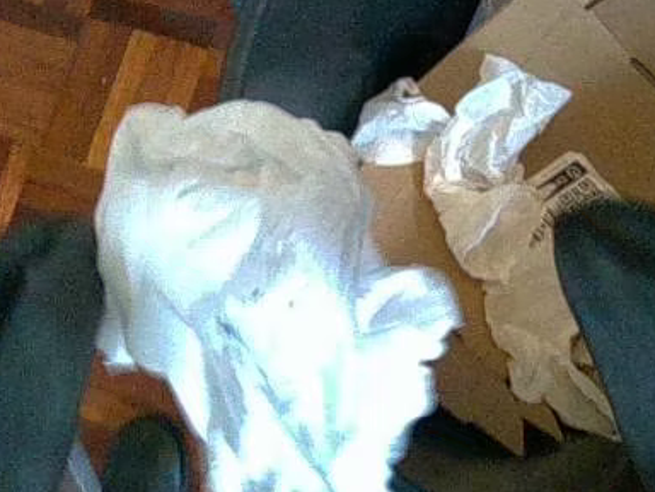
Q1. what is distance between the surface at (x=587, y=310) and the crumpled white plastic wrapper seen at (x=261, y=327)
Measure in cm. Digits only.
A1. 4.4

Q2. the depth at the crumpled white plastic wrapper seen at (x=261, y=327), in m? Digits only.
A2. 0.088

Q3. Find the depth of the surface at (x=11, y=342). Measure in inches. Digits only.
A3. 2.8

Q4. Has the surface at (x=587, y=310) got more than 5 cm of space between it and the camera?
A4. yes

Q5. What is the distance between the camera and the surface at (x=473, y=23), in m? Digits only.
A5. 0.367

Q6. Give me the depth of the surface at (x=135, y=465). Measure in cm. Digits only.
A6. 55.2

